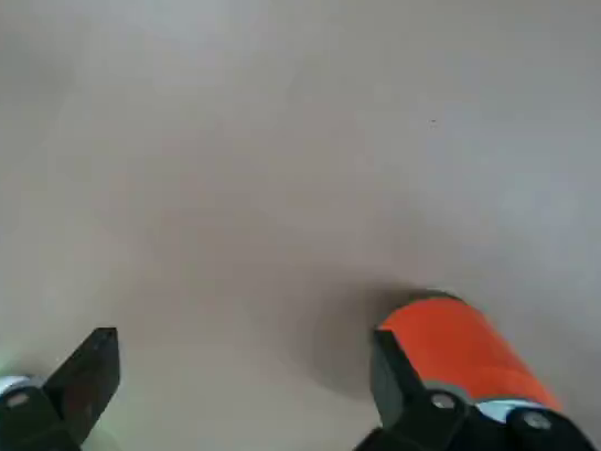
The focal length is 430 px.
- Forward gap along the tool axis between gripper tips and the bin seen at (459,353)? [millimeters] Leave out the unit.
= 301
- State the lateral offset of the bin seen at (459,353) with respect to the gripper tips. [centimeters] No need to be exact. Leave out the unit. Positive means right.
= +21
